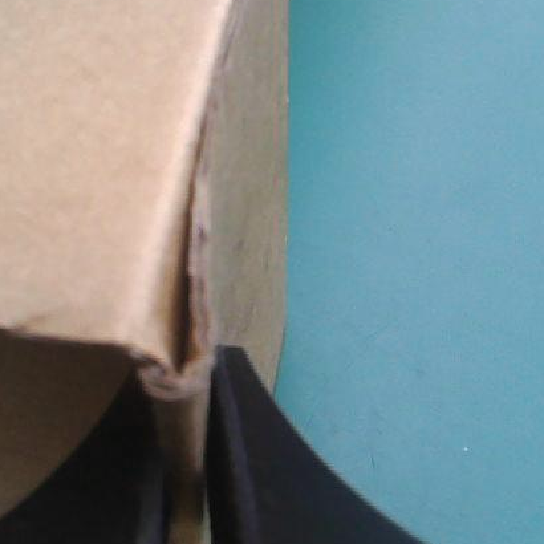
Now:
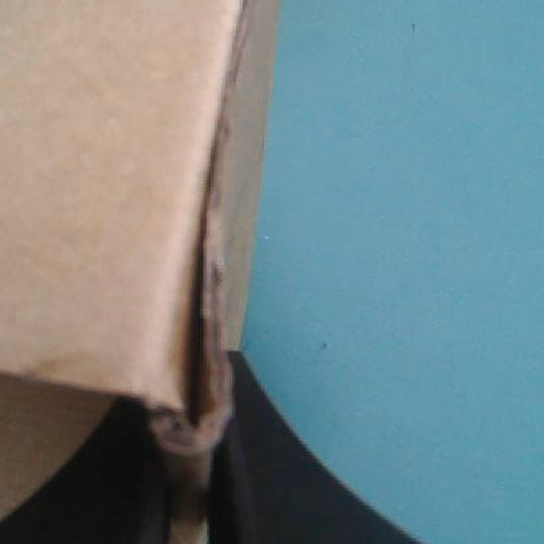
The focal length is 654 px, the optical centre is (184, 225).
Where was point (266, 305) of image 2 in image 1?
[490, 530]
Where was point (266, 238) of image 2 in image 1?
[475, 424]
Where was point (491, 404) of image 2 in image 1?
out of view
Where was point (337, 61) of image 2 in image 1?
[536, 192]
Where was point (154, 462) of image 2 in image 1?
on the gripper
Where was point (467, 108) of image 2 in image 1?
out of view
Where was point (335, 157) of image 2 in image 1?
out of view
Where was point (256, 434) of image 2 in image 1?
on the gripper
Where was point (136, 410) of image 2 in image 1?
on the gripper
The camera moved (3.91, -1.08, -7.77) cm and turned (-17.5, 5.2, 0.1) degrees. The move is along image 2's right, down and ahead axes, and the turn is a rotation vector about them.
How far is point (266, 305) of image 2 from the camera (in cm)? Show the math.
Same point in image 1: (490, 530)
Lens distortion: small
With the camera's turn undone = (490, 530) rotated by (17.5, -5.2, -0.1) degrees = (398, 304)
Parallax in x = 398 - 266 = 132 px
Pixels from centre = 398 - 184 = 214 px
Depth = (focal length * move right - pixels from centre * move ahead) / parallax = (654 * 3.91 - 214 * (-7.77)) / 132 = (2557.14 - (-1662.78)) / 132 = 4219.92 / 132 = 32.0 cm
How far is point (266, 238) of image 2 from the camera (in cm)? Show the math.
Same point in image 1: (475, 424)
Lens distortion: small
With the camera's turn undone = (475, 424) rotated by (17.5, -5.2, -0.1) degrees = (396, 215)
Parallax in x = 396 - 266 = 130 px
Pixels from centre = 396 - 184 = 212 px
Depth = (focal length * move right - pixels from centre * move ahead) / parallax = (654 * 3.91 - 212 * (-7.77)) / 130 = (2557.14 - (-1647.24)) / 130 = 4204.38 / 130 = 32.3 cm
